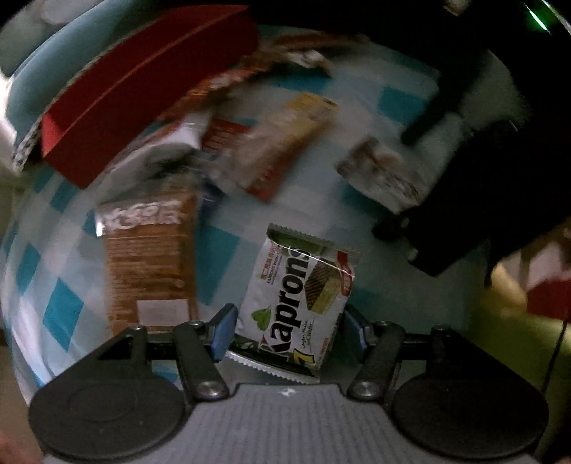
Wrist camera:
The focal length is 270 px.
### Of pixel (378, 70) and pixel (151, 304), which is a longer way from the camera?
Pixel (378, 70)

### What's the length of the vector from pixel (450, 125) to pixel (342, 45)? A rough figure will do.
17cm

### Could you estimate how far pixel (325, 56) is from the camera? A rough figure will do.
25cm

